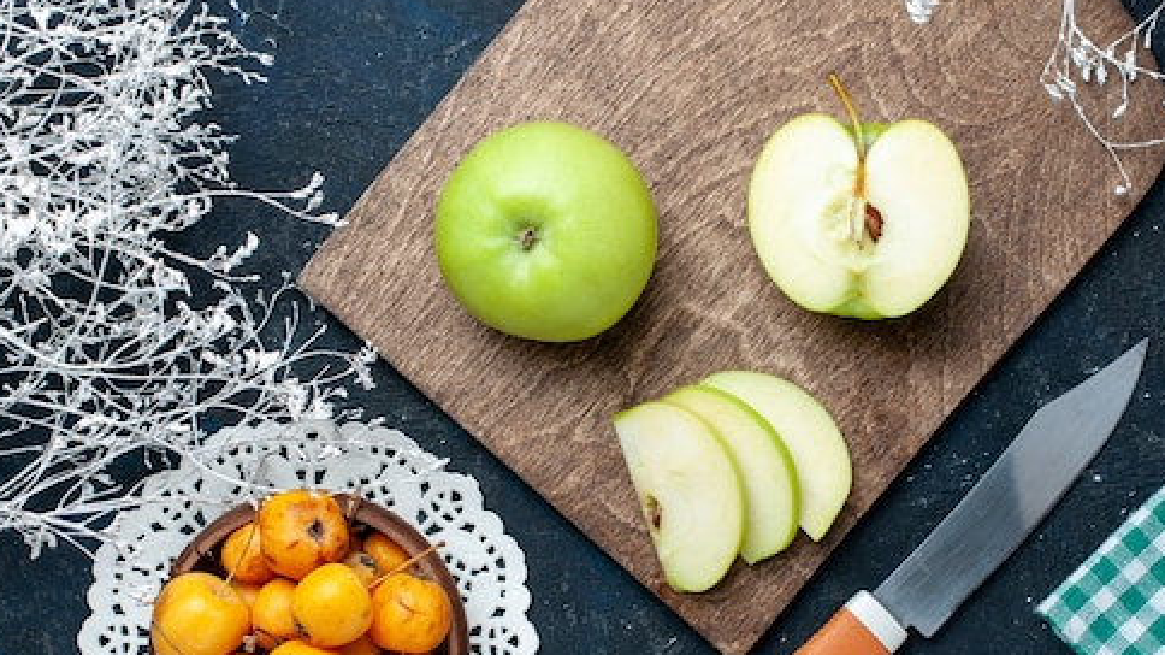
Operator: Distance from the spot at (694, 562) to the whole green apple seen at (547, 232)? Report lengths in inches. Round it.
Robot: It comes to 5 in.
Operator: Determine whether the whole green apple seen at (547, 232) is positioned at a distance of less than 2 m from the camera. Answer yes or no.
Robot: yes
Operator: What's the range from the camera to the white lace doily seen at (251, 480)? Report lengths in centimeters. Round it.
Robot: It's 83 cm away.
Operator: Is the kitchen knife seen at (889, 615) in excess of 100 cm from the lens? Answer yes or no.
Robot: no
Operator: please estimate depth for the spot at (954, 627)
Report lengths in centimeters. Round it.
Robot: It's about 86 cm away.
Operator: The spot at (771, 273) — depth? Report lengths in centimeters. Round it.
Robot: The depth is 82 cm.
